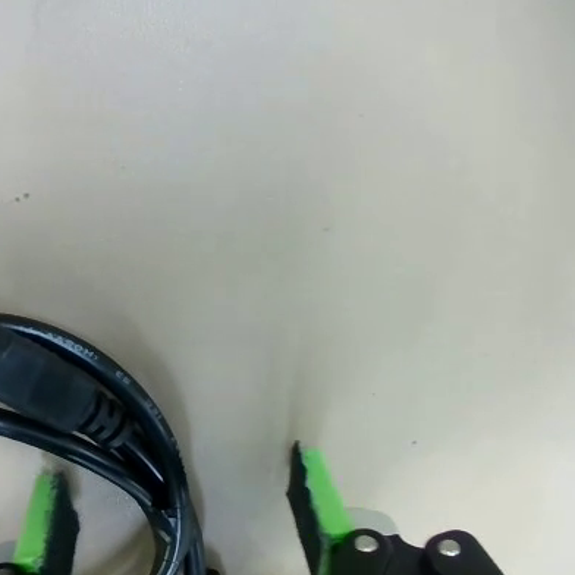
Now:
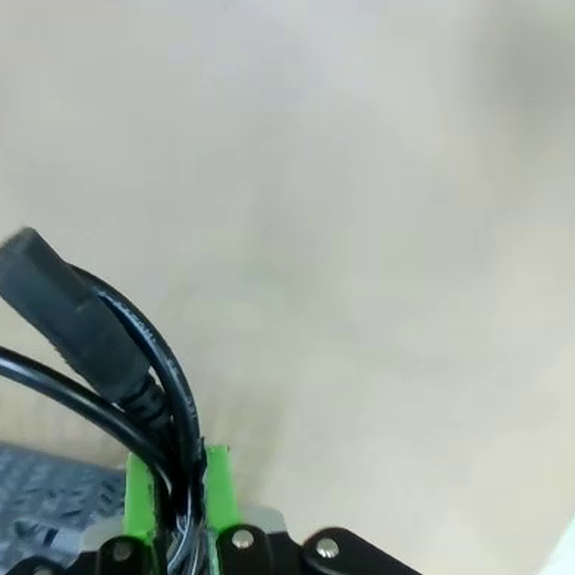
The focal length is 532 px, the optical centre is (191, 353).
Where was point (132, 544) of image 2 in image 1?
on the gripper
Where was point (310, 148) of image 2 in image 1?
[220, 162]
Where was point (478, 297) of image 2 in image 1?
[565, 382]
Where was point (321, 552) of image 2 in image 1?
on the gripper
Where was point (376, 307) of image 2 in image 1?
[398, 450]
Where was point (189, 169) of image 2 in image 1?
out of view
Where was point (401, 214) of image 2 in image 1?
[435, 270]
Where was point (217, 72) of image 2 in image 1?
out of view
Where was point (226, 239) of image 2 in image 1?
hidden
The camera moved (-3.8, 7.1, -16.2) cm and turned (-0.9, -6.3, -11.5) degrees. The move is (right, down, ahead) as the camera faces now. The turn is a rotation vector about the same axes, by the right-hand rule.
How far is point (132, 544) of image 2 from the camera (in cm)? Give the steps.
In image 1: it moves with the camera, so can't triangulate
Depth ≈ 10.6 cm
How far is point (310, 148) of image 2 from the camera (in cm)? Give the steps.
In image 1: (220, 162)
Lens distortion: too large to triangulate
Depth ≈ 27.9 cm
